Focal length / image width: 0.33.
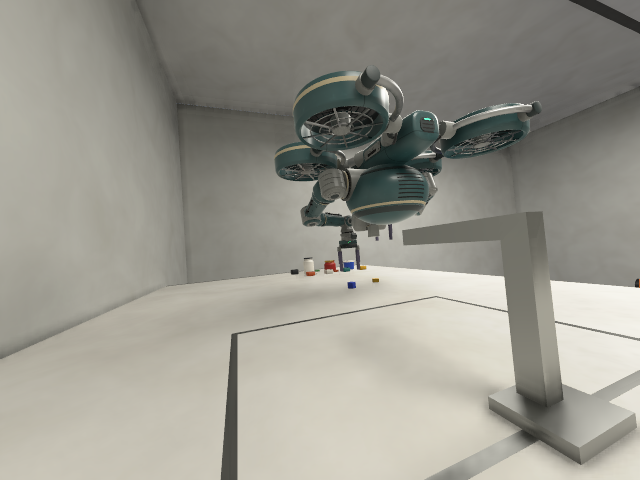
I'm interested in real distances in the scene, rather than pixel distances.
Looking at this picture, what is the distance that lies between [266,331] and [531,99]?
4799 millimetres

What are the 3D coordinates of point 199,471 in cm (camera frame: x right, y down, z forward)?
(-11.8, 22.6, 23.0)

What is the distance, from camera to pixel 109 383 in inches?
16.30

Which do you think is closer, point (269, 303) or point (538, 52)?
point (269, 303)

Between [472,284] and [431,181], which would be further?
[472,284]

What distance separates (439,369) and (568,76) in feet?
14.751

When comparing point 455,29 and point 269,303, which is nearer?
point 269,303

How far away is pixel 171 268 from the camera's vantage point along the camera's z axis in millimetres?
2160

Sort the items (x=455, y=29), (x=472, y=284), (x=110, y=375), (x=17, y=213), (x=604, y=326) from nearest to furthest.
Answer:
(x=110, y=375), (x=604, y=326), (x=17, y=213), (x=472, y=284), (x=455, y=29)

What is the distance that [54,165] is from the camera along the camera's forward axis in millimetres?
817

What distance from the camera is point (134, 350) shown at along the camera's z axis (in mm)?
560

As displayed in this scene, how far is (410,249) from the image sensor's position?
388.0cm

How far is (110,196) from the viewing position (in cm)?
117.5

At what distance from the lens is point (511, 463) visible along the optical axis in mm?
213

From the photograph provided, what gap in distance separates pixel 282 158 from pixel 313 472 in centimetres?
78.4

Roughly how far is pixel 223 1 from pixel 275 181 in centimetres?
175.3

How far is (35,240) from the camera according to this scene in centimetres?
71.9

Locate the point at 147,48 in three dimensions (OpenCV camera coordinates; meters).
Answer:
(-1.395, -1.549, 1.902)

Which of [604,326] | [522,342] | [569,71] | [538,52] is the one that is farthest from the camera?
[569,71]

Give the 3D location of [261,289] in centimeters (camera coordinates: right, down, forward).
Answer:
(-33.2, 28.1, 133.4)

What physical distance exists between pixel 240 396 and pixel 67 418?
0.236 meters

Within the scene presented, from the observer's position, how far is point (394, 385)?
1.124 feet

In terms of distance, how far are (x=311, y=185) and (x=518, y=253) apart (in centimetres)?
321.8
